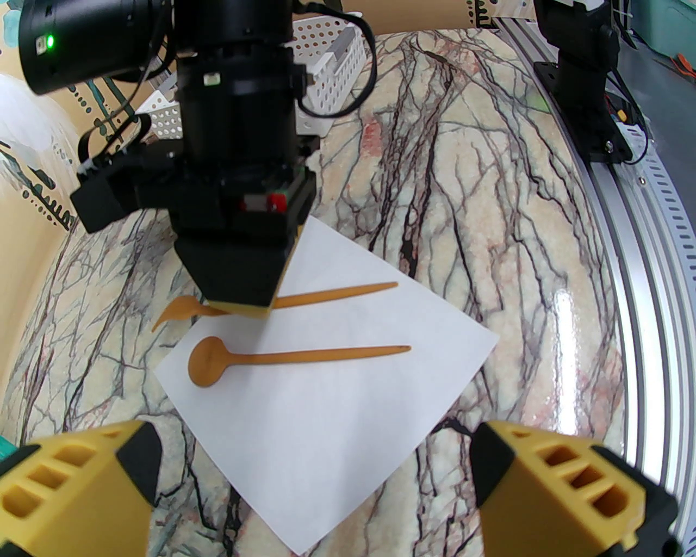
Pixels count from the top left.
the fork at column 337, row 293 sideways distance from gripper = 3 cm right
gap fingertips the orange-brown spoon at column 293, row 356 = 17 cm
the napkin at column 325, row 414 forward offset from the fingertips along the approach axis = 10 cm
